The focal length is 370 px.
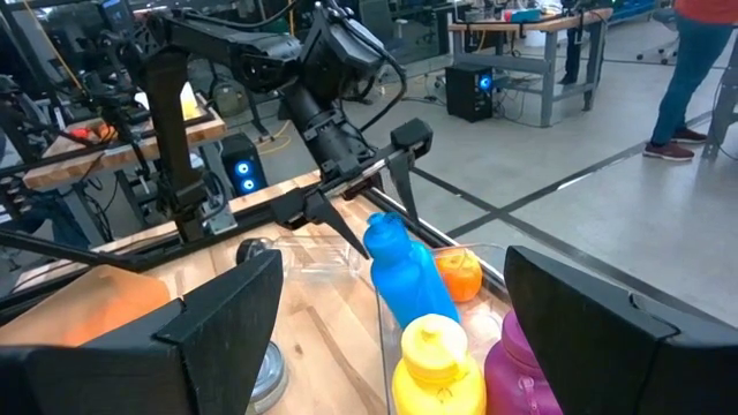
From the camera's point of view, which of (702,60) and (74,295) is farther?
(702,60)

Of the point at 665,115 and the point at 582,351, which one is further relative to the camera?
the point at 665,115

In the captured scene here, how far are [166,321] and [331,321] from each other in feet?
1.652

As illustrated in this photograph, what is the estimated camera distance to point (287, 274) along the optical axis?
657 mm

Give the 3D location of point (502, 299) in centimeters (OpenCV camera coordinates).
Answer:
(19.1, 12.9, 53.1)

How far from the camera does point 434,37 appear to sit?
4542 millimetres

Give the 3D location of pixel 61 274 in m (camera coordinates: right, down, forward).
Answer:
(-0.600, 0.132, 0.734)

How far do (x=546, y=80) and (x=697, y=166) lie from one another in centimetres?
115.7

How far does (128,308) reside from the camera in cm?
61.6

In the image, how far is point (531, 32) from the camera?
3.065 m

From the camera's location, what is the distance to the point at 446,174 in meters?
2.858

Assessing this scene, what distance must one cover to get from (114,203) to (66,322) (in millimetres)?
1705

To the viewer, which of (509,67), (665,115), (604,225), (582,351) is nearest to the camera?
(582,351)

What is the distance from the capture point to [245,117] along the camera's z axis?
4.289 m

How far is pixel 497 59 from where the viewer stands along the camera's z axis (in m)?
3.225

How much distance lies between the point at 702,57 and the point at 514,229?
1.472 m

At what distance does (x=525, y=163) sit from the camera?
282.8cm
